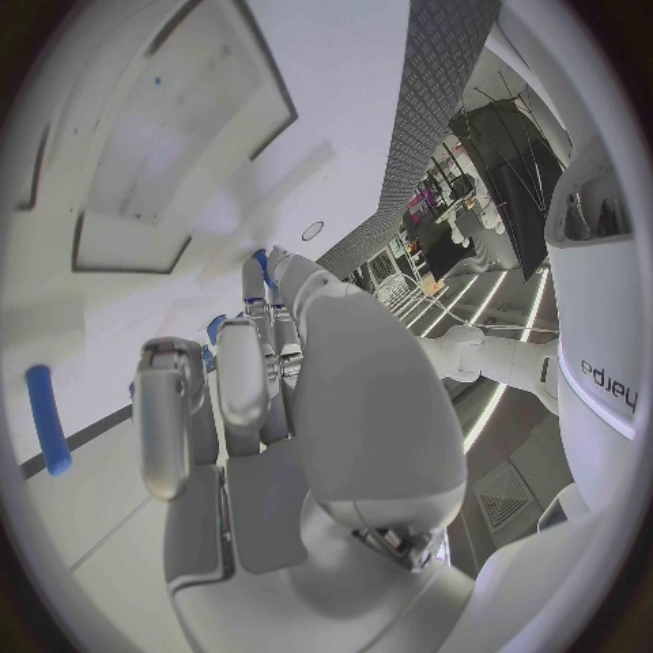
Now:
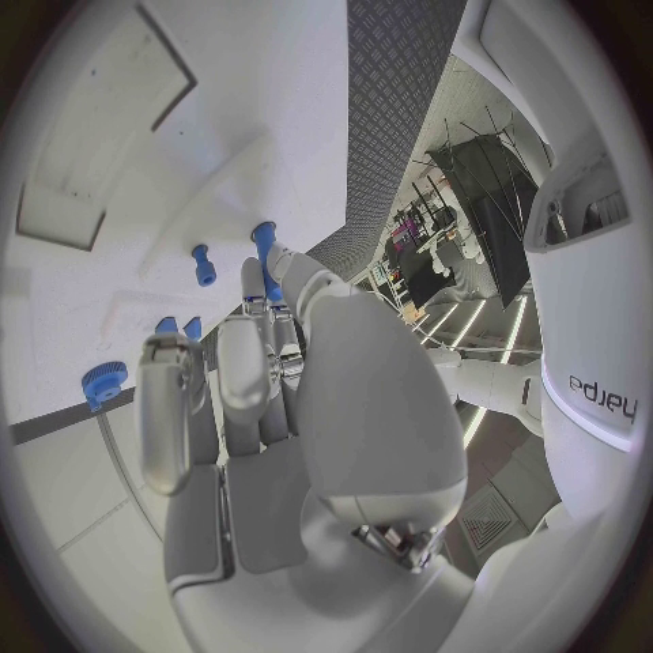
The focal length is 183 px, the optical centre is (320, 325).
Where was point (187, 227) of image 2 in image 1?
[249, 237]
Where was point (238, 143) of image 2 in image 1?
[303, 159]
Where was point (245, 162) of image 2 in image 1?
[307, 174]
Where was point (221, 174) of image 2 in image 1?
[285, 187]
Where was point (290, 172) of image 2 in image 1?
[341, 177]
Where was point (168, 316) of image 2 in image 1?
[220, 314]
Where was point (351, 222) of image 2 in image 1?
[381, 208]
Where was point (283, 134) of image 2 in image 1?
[341, 146]
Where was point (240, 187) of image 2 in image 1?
[299, 196]
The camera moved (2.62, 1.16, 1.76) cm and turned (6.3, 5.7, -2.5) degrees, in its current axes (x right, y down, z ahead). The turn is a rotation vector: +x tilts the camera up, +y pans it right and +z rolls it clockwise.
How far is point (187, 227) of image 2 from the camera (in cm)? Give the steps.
Same point in image 1: (249, 237)
Lens distortion: too large to triangulate
Depth ≈ 8.6 cm
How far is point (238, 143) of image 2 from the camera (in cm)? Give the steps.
Same point in image 1: (303, 159)
Lens distortion: too large to triangulate
Depth ≈ 6.8 cm
